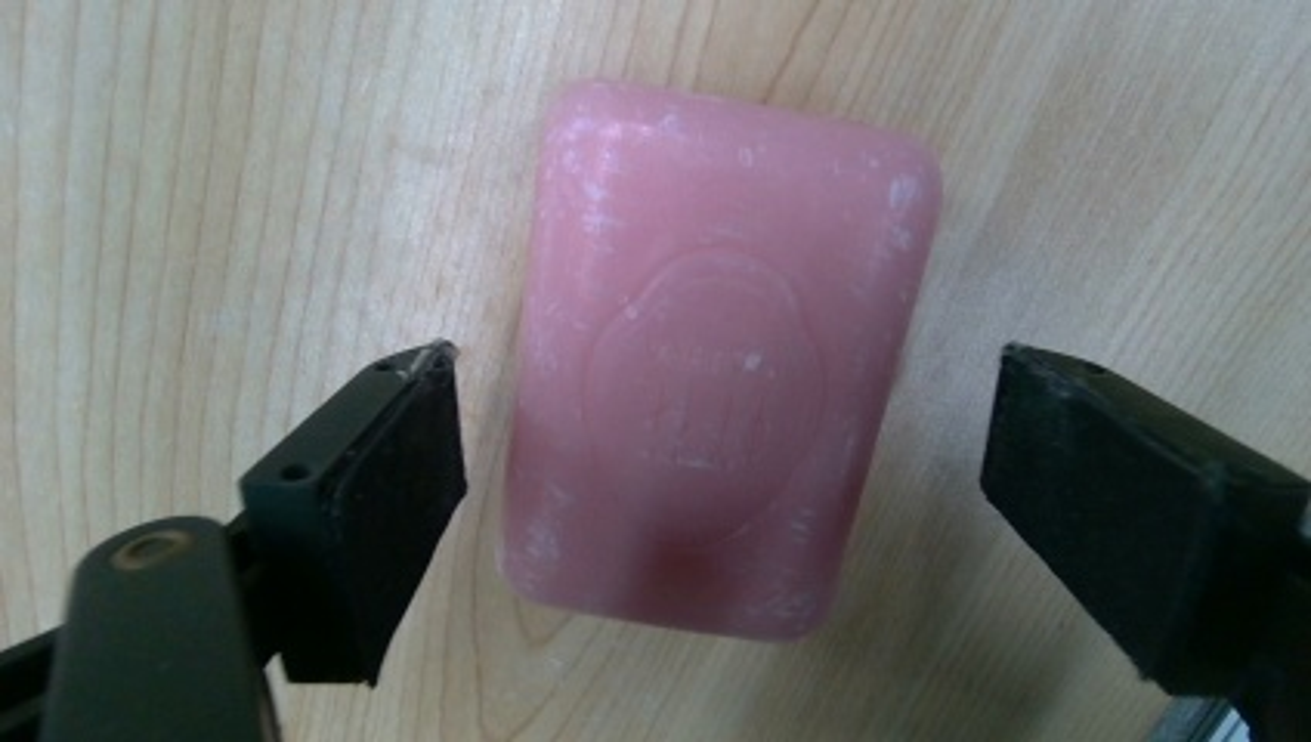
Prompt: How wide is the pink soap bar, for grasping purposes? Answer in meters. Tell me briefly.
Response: roughly 0.04 metres

